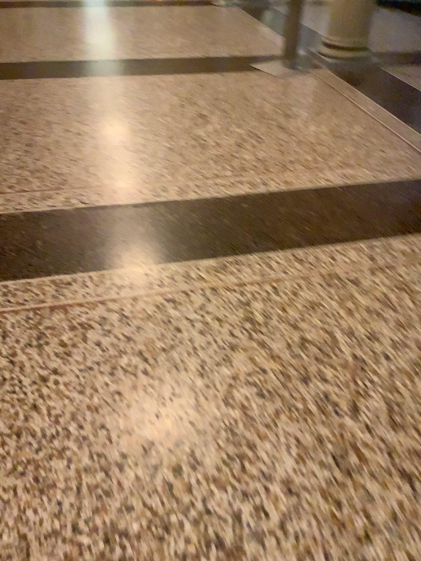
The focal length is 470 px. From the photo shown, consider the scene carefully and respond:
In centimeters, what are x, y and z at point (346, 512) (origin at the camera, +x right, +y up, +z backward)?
(35, -61, -119)

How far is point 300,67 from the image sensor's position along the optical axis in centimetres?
450

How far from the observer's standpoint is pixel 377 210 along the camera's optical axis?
245 centimetres

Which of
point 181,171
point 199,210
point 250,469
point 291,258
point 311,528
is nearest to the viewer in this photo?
point 311,528

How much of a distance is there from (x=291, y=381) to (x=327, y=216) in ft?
3.65

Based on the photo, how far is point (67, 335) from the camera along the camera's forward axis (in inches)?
64.8

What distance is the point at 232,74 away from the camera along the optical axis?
444 cm

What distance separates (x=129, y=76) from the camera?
14.1 feet

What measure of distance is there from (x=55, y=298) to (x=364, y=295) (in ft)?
4.00

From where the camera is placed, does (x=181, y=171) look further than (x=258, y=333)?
Yes

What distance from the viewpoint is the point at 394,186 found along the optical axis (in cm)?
268

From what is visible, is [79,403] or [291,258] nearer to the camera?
[79,403]

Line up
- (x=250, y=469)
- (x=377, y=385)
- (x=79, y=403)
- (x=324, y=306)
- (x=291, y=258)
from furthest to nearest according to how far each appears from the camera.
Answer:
(x=291, y=258) > (x=324, y=306) > (x=377, y=385) > (x=79, y=403) > (x=250, y=469)

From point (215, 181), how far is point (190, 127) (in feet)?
2.81

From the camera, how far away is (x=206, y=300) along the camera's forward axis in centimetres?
183

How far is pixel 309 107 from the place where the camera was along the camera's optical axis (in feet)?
12.3

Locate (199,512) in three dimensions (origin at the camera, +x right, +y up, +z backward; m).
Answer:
(-0.03, -0.60, -1.18)

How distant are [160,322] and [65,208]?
0.96 m

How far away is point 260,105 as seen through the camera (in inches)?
147

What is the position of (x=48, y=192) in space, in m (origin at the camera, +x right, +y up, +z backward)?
(-0.84, 0.43, -2.44)

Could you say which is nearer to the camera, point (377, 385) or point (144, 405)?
point (144, 405)

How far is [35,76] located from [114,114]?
127 cm

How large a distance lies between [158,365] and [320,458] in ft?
1.90
